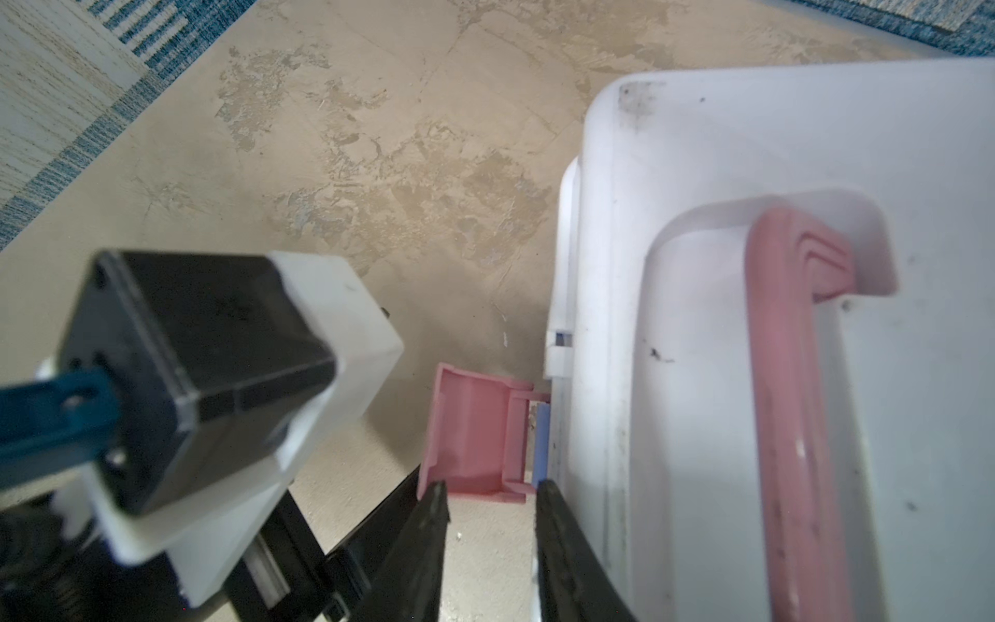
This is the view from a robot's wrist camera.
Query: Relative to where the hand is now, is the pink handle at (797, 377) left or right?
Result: right
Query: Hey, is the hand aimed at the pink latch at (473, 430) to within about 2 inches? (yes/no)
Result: Yes.
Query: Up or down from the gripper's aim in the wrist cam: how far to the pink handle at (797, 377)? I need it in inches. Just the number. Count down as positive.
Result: -2
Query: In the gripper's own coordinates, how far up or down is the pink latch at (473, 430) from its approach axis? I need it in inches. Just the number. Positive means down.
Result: 1
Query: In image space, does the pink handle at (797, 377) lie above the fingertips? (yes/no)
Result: Yes.
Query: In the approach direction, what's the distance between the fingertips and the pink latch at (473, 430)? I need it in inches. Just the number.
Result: 2
